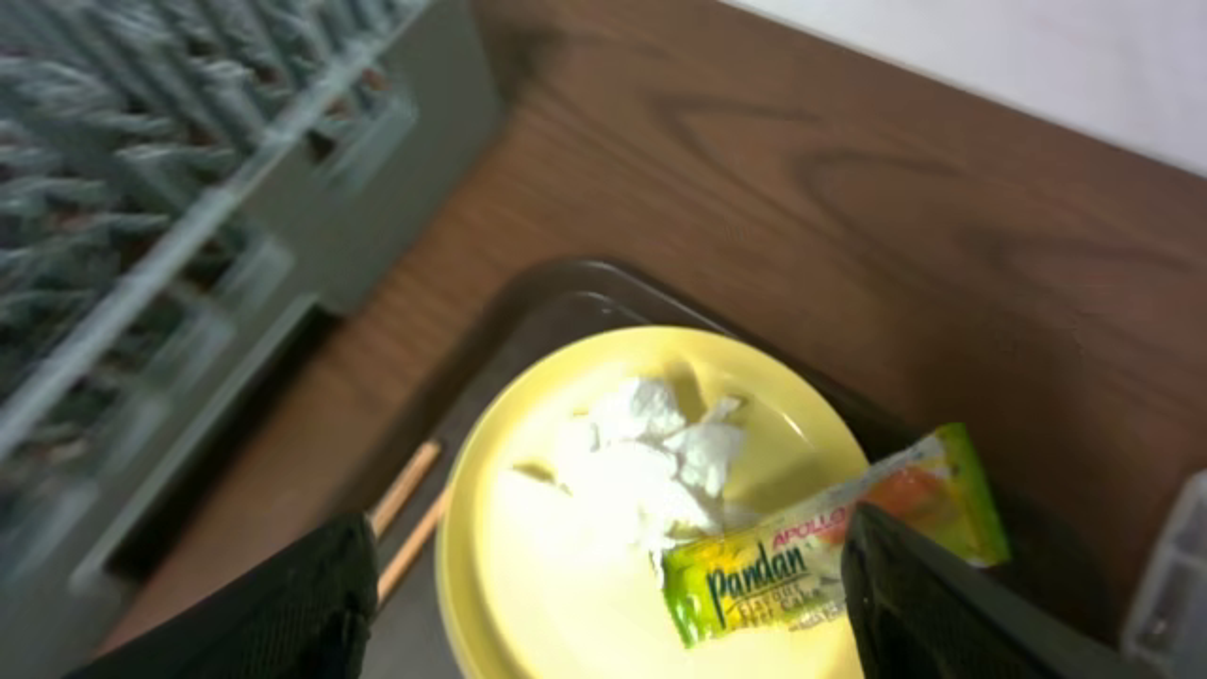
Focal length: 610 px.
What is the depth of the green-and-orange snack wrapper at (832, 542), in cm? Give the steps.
Real span ≈ 13.2 cm
Opposite edges: (665, 600), (986, 489)
Apparent span = sqrt((986 - 665)^2 + (600 - 489)^2) = 340 px
Depth = focal length * real span / apparent span = 610 * 13.2 / 340 = 23.7 cm
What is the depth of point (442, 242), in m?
0.346
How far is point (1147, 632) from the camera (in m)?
0.246
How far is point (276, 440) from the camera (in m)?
0.299
